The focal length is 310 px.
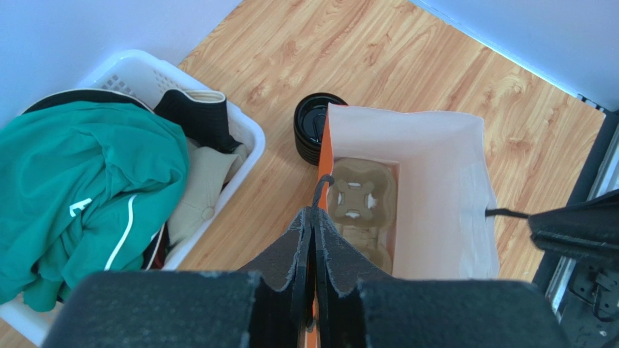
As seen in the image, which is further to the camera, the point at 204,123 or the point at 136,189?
the point at 204,123

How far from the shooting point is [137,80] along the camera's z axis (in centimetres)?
47.7

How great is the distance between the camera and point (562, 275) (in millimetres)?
499

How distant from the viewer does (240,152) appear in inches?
17.80

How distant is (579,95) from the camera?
0.624 metres

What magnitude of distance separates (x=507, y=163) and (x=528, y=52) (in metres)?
0.263

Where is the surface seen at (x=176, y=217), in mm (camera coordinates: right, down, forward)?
(-161, 47, 366)

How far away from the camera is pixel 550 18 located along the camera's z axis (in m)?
0.567

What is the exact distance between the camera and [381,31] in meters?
0.616

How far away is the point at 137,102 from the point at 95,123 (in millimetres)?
75

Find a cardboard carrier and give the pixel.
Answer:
[359,199]

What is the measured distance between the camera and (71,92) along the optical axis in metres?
0.386

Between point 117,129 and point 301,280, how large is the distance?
30.8 centimetres

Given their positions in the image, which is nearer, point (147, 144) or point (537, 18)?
point (147, 144)

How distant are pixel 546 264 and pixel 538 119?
0.866 ft

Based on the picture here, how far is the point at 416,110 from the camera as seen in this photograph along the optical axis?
0.570 m

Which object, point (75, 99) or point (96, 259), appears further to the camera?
point (75, 99)

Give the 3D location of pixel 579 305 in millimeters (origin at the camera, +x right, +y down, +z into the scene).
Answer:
(413, 199, 483)

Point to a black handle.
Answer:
[319,190]
